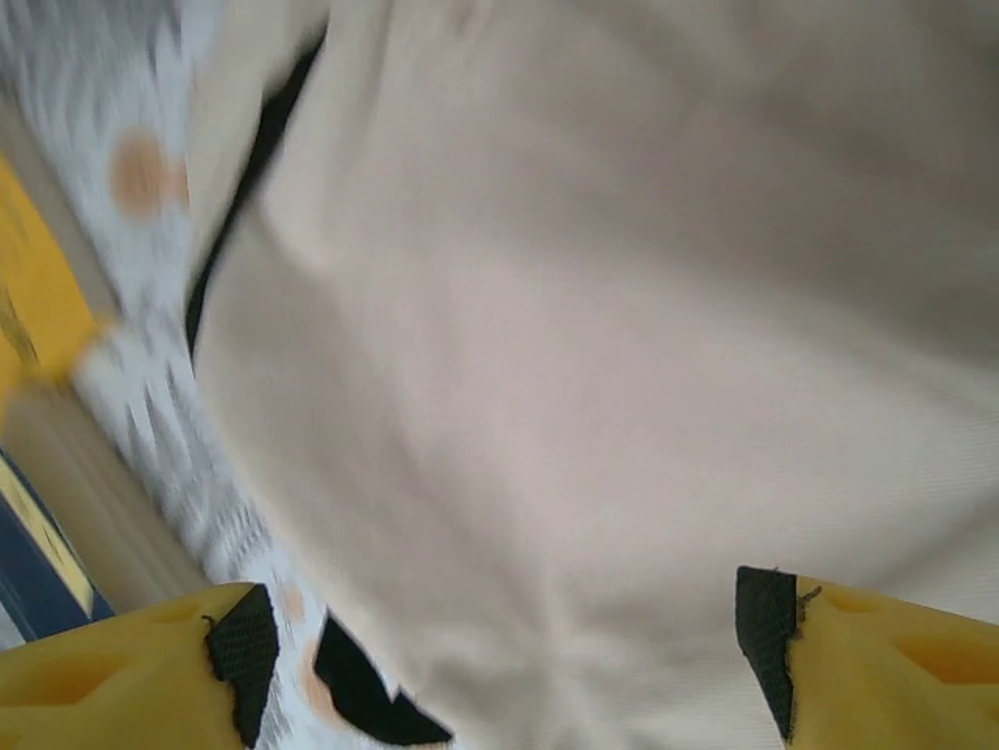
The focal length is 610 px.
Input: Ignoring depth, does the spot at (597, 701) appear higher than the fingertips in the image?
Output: no
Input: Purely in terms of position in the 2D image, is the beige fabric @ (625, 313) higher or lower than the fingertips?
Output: higher
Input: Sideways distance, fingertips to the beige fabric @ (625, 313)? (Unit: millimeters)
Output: 37 mm right
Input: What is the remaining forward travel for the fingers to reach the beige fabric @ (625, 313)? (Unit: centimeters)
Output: 10.7 cm
